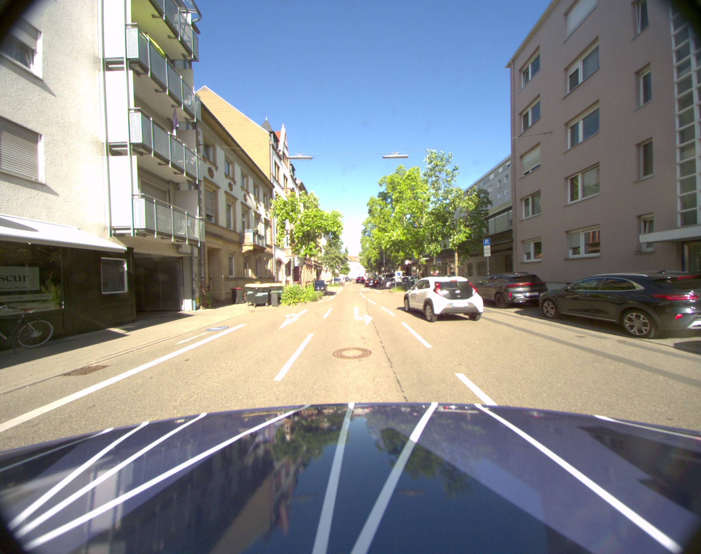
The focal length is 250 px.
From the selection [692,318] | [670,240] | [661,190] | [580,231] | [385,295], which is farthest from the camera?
[385,295]

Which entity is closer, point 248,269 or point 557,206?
point 557,206

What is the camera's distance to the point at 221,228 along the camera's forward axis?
50.0ft

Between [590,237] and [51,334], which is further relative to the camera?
[590,237]

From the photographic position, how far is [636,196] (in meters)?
9.46

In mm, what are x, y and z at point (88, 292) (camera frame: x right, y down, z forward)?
(-8130, 401, 7594)

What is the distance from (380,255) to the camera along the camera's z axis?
5356 centimetres

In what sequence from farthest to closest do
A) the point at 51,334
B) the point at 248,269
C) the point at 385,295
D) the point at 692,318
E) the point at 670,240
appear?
1. the point at 385,295
2. the point at 248,269
3. the point at 670,240
4. the point at 51,334
5. the point at 692,318

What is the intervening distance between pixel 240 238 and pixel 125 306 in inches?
382

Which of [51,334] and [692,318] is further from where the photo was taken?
[51,334]

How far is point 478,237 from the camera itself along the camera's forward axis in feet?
59.5

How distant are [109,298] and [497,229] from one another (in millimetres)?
26161

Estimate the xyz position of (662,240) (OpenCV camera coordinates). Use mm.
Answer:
(9890, -1234, 7847)

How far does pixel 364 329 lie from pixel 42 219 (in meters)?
9.26

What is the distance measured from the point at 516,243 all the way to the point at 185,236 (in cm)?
1895

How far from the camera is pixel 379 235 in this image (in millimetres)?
36374

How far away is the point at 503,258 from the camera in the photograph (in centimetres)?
2568

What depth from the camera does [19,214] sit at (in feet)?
20.0

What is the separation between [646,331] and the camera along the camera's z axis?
18.3ft

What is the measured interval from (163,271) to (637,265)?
20.5 metres

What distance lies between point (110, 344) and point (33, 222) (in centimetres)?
363

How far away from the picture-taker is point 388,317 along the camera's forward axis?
990 cm

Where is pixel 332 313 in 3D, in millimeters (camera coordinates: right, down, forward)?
(-889, 1583, 11502)
